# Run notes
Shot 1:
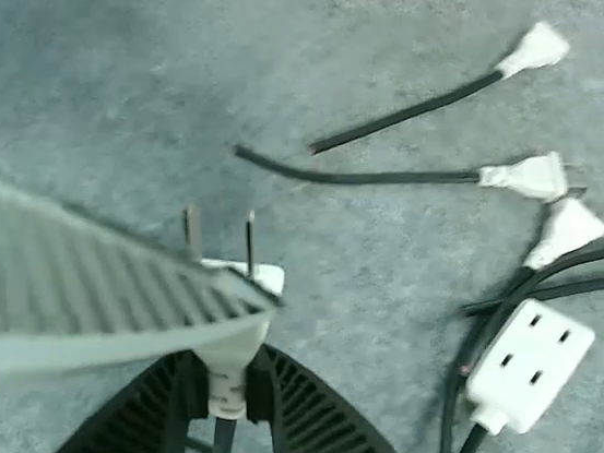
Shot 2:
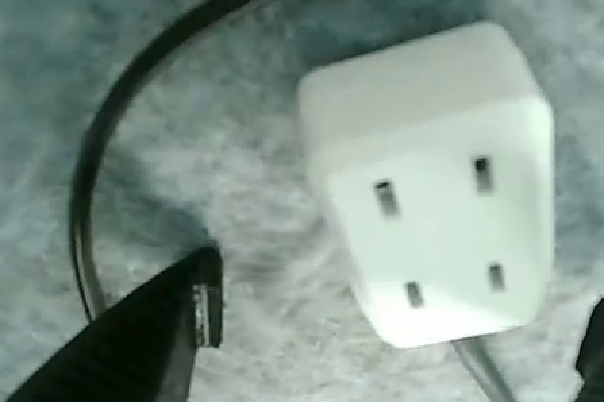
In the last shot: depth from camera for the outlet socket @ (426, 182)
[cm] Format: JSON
{"value_cm": 8.4}
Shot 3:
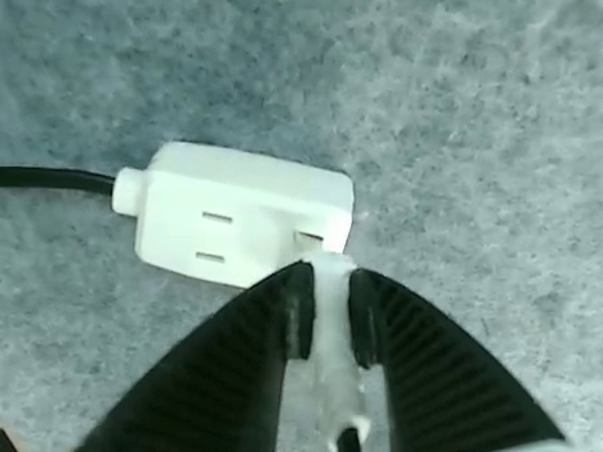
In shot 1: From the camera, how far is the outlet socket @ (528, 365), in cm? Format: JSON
{"value_cm": 19.9}
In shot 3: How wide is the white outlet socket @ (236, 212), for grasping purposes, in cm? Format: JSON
{"value_cm": 3.2}
